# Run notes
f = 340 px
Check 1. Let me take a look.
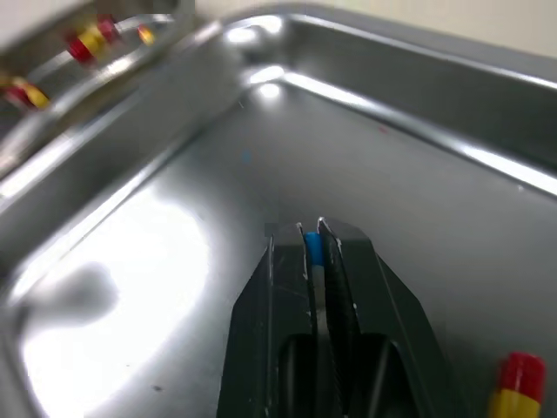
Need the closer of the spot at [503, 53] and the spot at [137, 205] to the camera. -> spot at [503, 53]
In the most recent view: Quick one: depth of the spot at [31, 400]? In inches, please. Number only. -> 4
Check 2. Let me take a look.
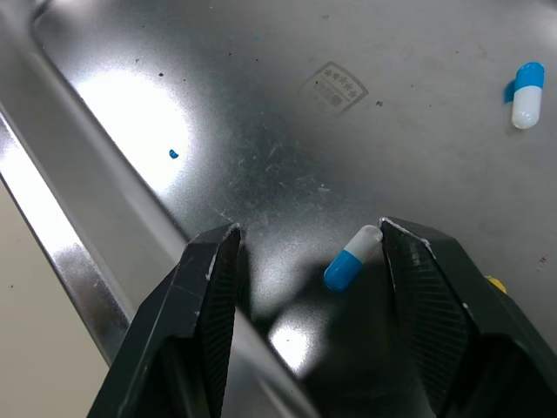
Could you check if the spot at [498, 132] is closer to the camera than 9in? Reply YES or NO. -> YES
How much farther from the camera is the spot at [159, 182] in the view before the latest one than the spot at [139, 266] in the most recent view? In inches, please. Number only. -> 2
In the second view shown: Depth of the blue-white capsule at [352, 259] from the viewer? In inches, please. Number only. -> 4
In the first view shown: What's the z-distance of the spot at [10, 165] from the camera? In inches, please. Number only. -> 6
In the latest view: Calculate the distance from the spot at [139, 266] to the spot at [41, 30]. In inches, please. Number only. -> 5
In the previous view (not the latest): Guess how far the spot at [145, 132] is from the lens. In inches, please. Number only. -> 6
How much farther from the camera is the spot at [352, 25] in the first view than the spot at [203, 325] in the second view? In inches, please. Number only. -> 3
